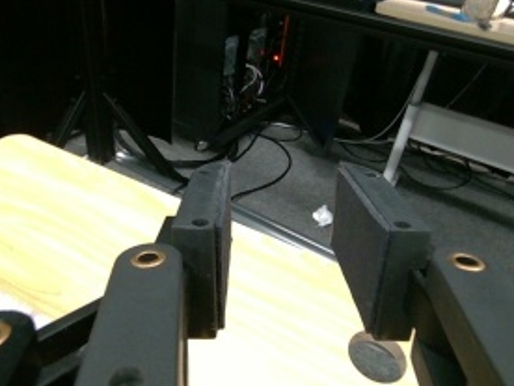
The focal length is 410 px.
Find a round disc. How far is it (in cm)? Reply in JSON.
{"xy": [377, 355], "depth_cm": 34.7}
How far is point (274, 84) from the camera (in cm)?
204.8
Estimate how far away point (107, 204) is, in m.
0.482
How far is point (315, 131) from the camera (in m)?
1.728
